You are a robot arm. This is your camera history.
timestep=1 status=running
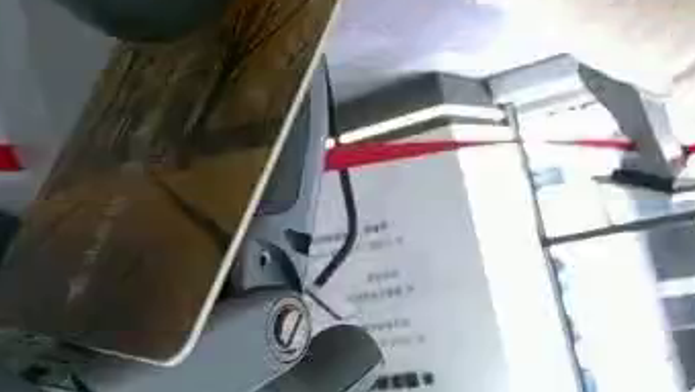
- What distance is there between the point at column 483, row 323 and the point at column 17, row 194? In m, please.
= 4.60
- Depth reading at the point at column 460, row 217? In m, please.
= 5.66
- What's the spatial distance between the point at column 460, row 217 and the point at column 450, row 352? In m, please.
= 0.82
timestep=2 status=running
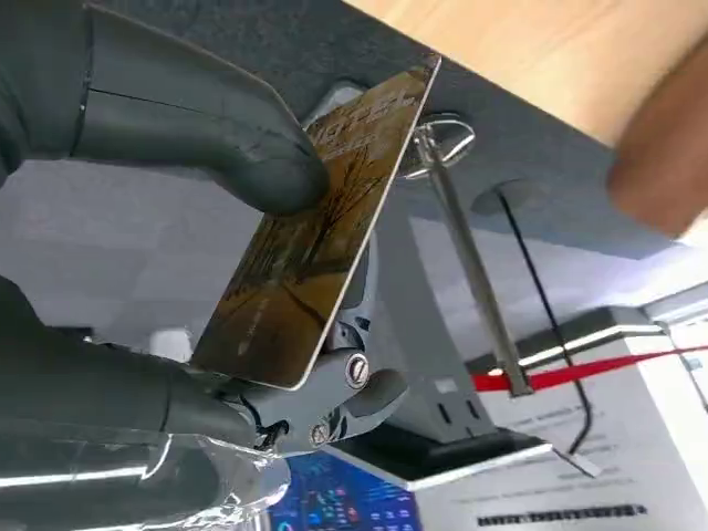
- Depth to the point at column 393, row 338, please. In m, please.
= 1.17
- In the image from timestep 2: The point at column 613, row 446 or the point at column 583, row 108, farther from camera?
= point at column 613, row 446
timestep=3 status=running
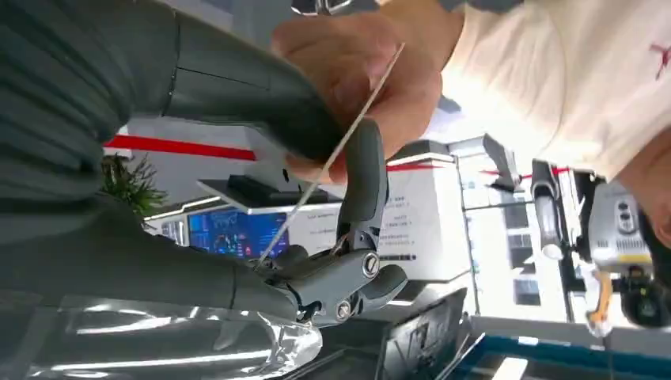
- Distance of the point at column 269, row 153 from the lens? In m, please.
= 1.19
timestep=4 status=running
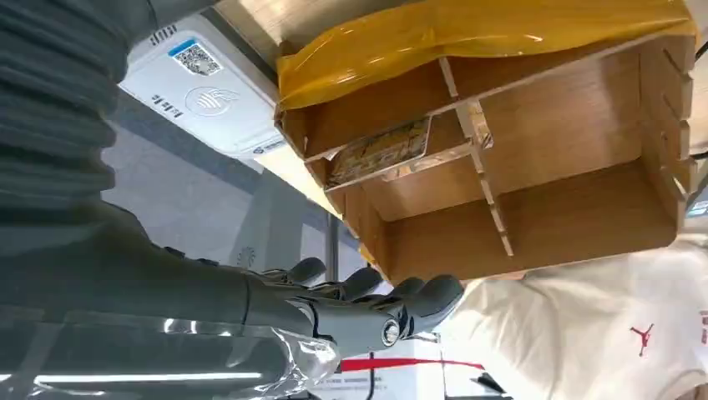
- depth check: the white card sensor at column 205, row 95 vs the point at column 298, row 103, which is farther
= white card sensor at column 205, row 95
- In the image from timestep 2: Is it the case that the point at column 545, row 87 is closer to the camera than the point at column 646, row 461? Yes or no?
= Yes
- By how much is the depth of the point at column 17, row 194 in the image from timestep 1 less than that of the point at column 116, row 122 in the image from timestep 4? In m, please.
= 0.21
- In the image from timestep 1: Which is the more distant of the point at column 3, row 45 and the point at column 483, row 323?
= point at column 483, row 323
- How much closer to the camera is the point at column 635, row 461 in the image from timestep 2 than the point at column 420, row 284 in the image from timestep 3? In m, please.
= 0.74
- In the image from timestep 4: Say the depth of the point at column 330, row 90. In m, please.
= 0.21
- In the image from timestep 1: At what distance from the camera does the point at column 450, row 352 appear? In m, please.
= 5.63
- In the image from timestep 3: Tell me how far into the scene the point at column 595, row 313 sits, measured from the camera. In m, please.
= 1.48
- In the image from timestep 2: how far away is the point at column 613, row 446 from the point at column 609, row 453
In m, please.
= 0.09
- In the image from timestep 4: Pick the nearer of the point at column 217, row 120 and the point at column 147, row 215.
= point at column 217, row 120
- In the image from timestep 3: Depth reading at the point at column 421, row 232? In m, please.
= 5.51
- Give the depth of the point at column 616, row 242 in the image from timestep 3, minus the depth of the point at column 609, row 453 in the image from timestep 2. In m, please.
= -3.54
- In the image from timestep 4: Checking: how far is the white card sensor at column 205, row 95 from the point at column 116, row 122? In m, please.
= 1.43
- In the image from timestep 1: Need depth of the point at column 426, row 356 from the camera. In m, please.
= 5.71
